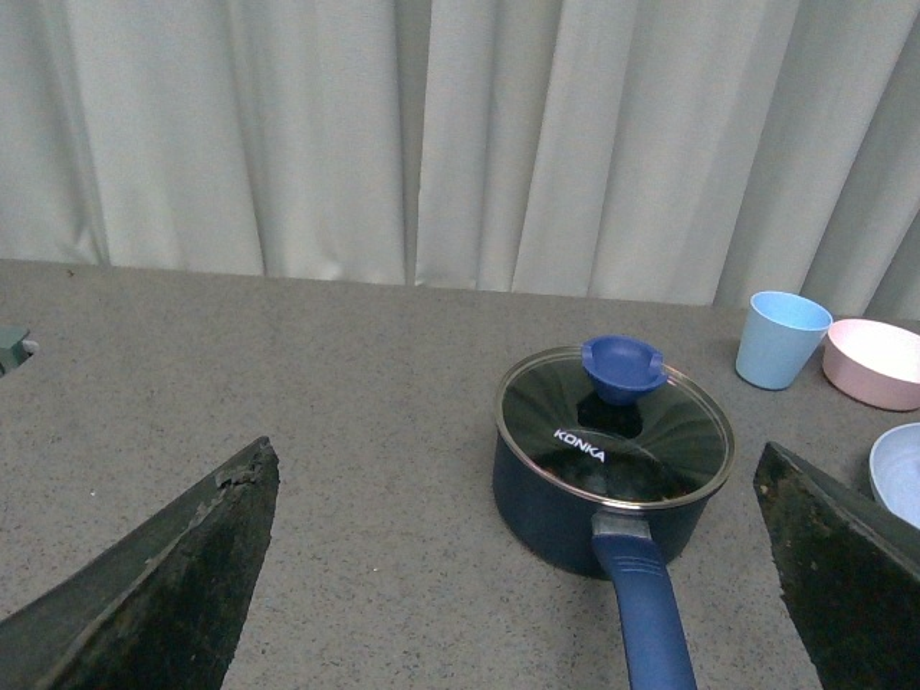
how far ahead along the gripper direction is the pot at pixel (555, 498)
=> 18.9cm from the fingertips.
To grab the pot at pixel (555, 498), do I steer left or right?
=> I'd say right.
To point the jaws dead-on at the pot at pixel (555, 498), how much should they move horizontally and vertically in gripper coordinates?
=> You'd move 5.1cm to the right and 19.3cm down.
